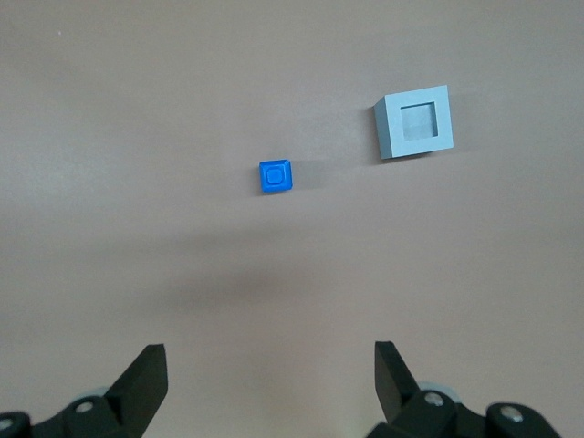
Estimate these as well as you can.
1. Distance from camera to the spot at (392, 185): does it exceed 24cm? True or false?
True
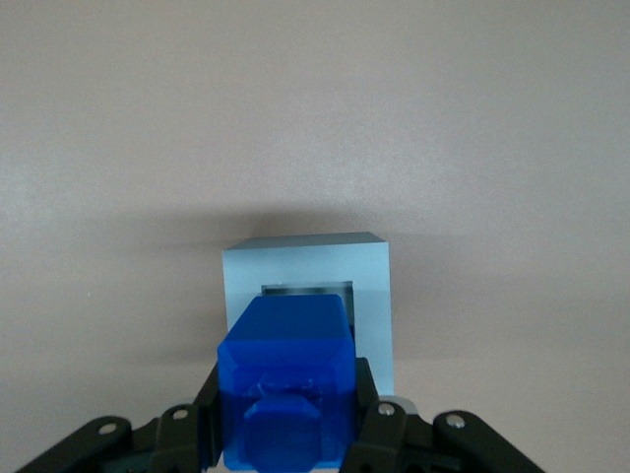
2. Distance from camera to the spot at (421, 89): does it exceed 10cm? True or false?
True
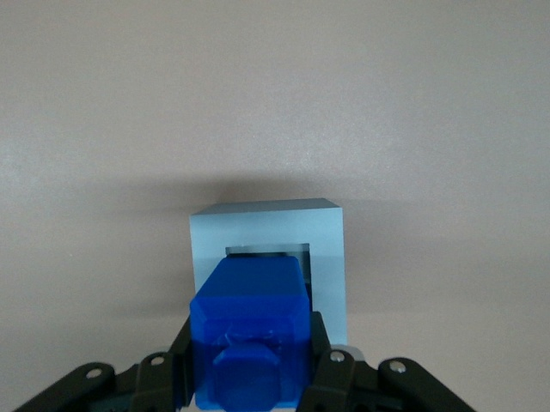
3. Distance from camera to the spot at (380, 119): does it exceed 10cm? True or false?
True
